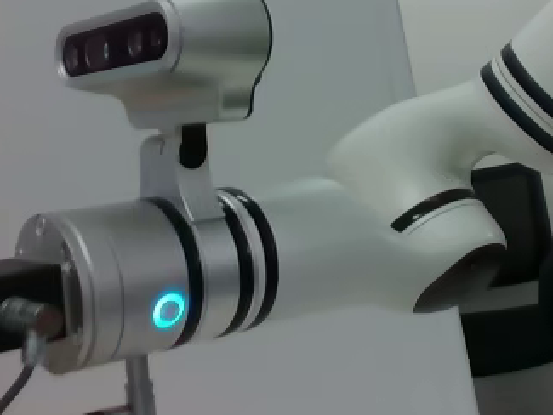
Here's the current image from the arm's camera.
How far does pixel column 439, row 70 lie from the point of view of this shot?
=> 253.4 centimetres.
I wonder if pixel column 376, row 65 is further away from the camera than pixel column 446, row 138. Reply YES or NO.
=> YES.
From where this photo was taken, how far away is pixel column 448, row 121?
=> 58.4 centimetres.
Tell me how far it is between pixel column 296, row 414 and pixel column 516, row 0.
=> 186.6 centimetres.
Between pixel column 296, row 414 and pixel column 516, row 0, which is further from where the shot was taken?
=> Pixel column 516, row 0.
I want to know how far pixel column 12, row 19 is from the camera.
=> 82.1 centimetres.
